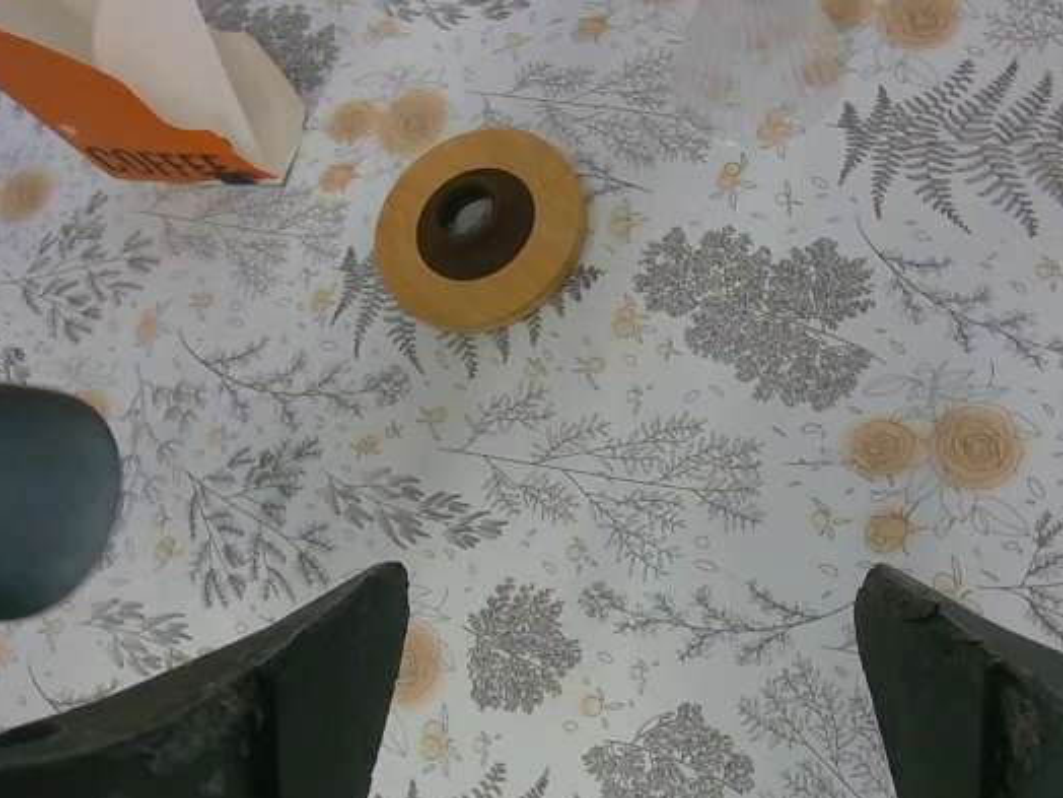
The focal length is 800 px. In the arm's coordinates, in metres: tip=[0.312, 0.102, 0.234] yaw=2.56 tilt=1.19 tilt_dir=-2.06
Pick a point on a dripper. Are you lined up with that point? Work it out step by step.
Dripper: pixel (481, 228)
Going straight down, the gripper lands at: (731, 667)
Gap right in the picture ≈ -0.122 m
Gap up in the picture ≈ 0.231 m
Picture right, in the arm's axes = (cos(yaw), sin(yaw)) = (cos(2.56), sin(2.56)) = (-0.836, 0.549)
Picture up, in the arm's axes = (-sin(yaw), cos(yaw)) = (-0.549, -0.836)
Move = gap right × picture right + gap up × picture up = -0.122 × (-0.836, 0.549) + 0.231 × (-0.549, -0.836) = (-0.025, -0.260) m
Goal = tip + move = (0.312, 0.102) + (-0.025, -0.260) = (0.287, -0.158) m
Length of the move = √((-0.025)² + (-0.260)²) = 0.261 m
Lined up (within 0.02 m)? 0.261 ≥ 0.02, so no
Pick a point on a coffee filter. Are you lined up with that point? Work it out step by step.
Coffee filter: pixel (755, 51)
Going straight down, the gripper lands at: (731, 667)
Gap right in the picture ≈ 0.028 m
Gap up in the picture ≈ 0.328 m
Picture right, in the arm's axes = (cos(yaw), sin(yaw)) = (cos(2.56), sin(2.56)) = (-0.836, 0.549)
Picture up, in the arm's axes = (-sin(yaw), cos(yaw)) = (-0.549, -0.836)
Move = gap right × picture right + gap up × picture up = 0.028 × (-0.836, 0.549) + 0.328 × (-0.549, -0.836) = (-0.203, -0.259) m
Goal = tip + move = (0.312, 0.102) + (-0.203, -0.259) = (0.109, -0.157) m
Length of the move = √((-0.203)² + (-0.259)²) = 0.329 m
Lined up (within 0.02 m)? 0.329 ≥ 0.02, so no
